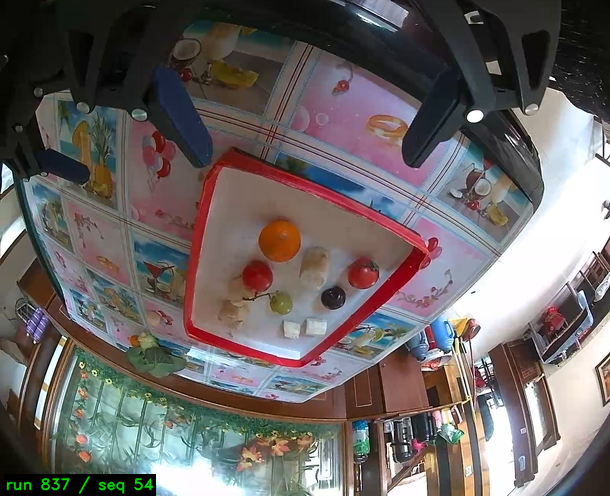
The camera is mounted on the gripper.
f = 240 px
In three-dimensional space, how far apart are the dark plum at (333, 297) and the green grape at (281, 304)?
2.3 inches
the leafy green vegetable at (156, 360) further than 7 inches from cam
Yes
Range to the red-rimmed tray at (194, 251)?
8.0 inches
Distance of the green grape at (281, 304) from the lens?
10.1 inches
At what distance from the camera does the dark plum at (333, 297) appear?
9.8 inches
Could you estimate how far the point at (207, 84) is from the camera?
5.4 inches
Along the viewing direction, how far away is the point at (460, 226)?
8.2 inches
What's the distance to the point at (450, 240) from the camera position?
8.6 inches
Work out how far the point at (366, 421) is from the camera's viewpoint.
42.5 inches
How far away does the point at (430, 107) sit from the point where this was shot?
2.9 inches
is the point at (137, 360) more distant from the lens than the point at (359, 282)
Yes
